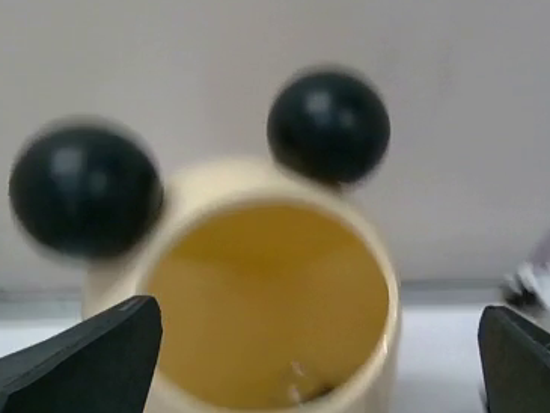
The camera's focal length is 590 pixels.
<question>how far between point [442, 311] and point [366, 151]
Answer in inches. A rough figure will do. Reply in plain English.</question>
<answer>The estimated distance from point [366, 151] to point [442, 311] is 17 inches.</answer>
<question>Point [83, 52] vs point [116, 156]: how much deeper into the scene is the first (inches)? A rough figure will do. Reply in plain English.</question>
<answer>The difference in camera distance, point [83, 52] minus point [116, 156], is 11 inches.</answer>
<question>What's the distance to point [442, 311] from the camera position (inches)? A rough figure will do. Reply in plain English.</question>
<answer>Along the camera's viewing axis, point [442, 311] is 28 inches out.</answer>
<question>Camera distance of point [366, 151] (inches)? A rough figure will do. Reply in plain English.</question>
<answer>Measured from the camera, point [366, 151] is 13 inches away.</answer>
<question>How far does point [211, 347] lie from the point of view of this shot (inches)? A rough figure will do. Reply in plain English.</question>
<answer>In camera coordinates, point [211, 347] has a depth of 14 inches.</answer>
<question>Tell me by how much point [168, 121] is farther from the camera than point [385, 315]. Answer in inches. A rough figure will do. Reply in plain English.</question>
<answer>Along the depth axis, point [168, 121] lies beyond point [385, 315] by 11 inches.</answer>
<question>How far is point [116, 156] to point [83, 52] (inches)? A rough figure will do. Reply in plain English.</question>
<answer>The segment joining point [116, 156] and point [83, 52] has a length of 12 inches.</answer>
